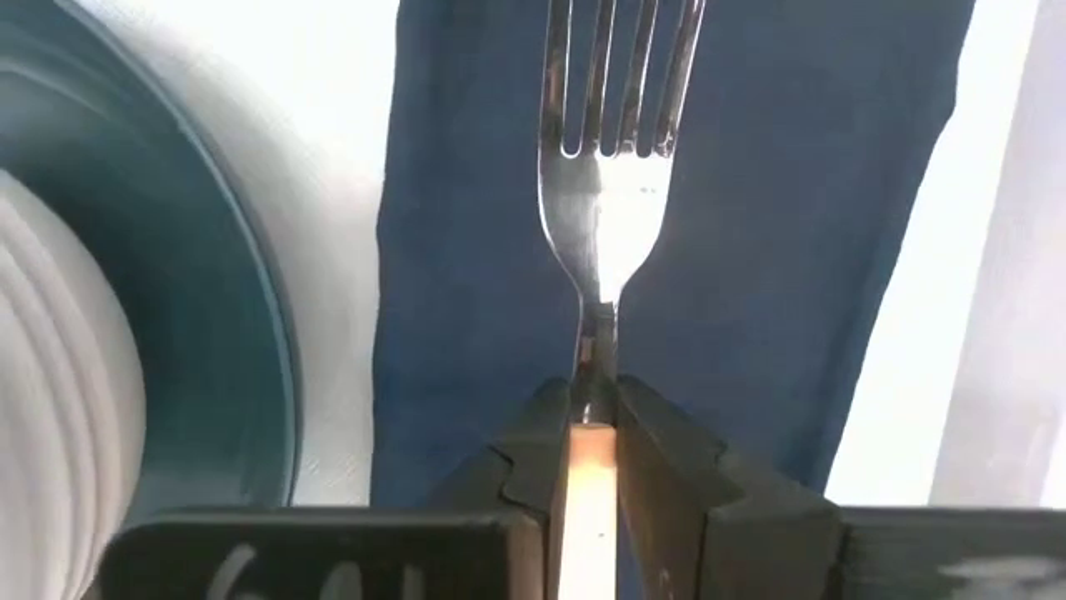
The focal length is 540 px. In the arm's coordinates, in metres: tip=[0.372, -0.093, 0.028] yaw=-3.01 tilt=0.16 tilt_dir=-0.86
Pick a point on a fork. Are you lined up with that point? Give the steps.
Fork: pixel (620, 150)
Spot straight below the gripper: (587, 347)
Error right in the picture ~ 0.006 m
Error up in the picture ~ 0.049 m
Picture right, in the arm's axes = (cos(yaw), sin(yaw)) = (cos(-3.01), sin(-3.01)) = (-0.991, -0.131)
Picture up, in the arm's axes = (-sin(yaw), cos(yaw)) = (0.131, -0.991)
Move = error right * picture right + error up * picture up = 0.006 * (-0.991, -0.131) + 0.049 * (0.131, -0.991) = (0.000, -0.049) m
New position = tip + move = (0.372, -0.093) + (0.000, -0.049) = (0.372, -0.142) m
Length of the move = sqrt(0.000**2 + (-0.049)**2) = 0.049 m
Lined up (within 0.02 m)? 0.049 >= 0.02, so no
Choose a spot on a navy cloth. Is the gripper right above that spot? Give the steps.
Navy cloth: pixel (800, 250)
Spot straight below the gripper: (587, 347)
Error right in the picture ~ 0.052 m
Error up in the picture ~ 0.025 m
Picture right, in the arm's axes = (cos(yaw), sin(yaw)) = (cos(-3.01), sin(-3.01)) = (-0.991, -0.131)
Picture up, in the arm's axes = (-sin(yaw), cos(yaw)) = (0.131, -0.991)
Move = error right * picture right + error up * picture up = 0.052 * (-0.991, -0.131) + 0.025 * (0.131, -0.991) = (-0.048, -0.032) m
New position = tip + move = (0.372, -0.093) + (-0.048, -0.032) = (0.324, -0.125) m
Length of the move = sqrt((-0.048)**2 + (-0.032)**2) = 0.058 m
Lined up (within 0.02 m)? 0.058 >= 0.02, so no
